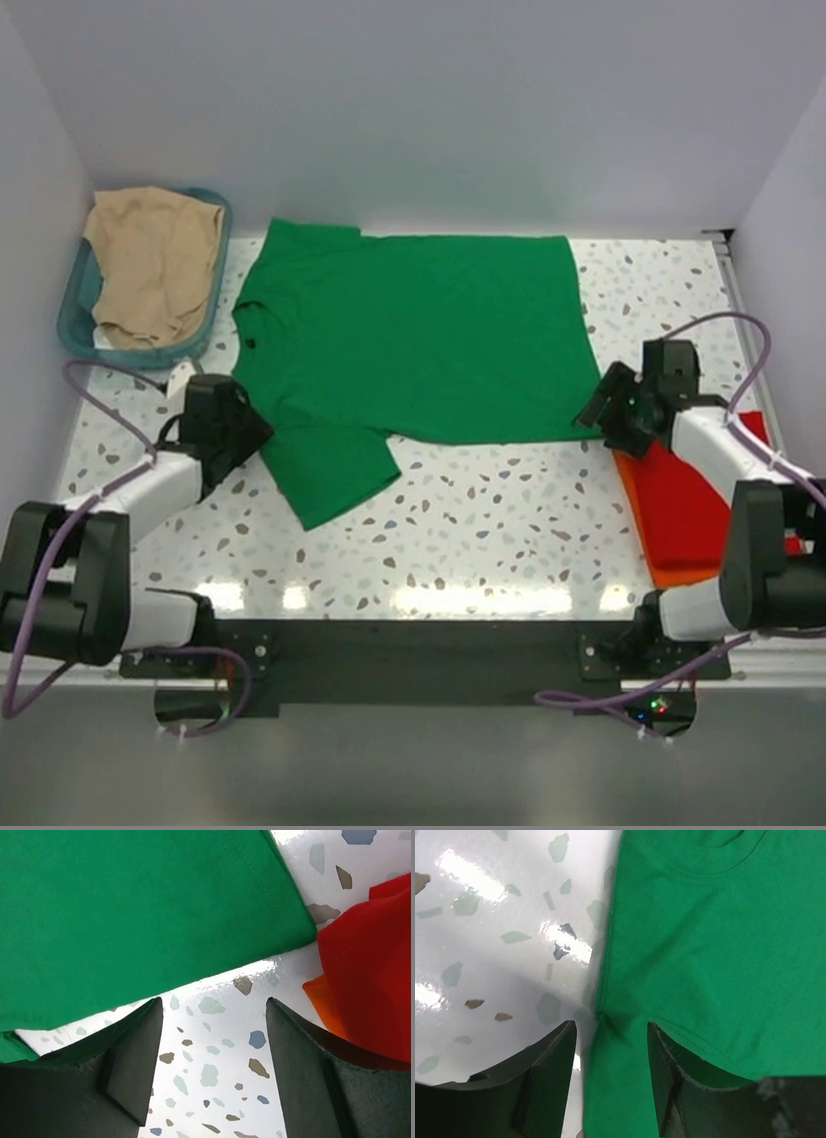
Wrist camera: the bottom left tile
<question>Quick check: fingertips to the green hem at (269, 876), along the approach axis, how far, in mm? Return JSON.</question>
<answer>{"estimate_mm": 51}</answer>
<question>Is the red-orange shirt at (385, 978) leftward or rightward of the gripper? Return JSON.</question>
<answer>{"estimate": "right"}</answer>
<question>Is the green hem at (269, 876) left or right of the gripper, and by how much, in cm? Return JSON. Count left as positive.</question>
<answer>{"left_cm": -2.9}</answer>
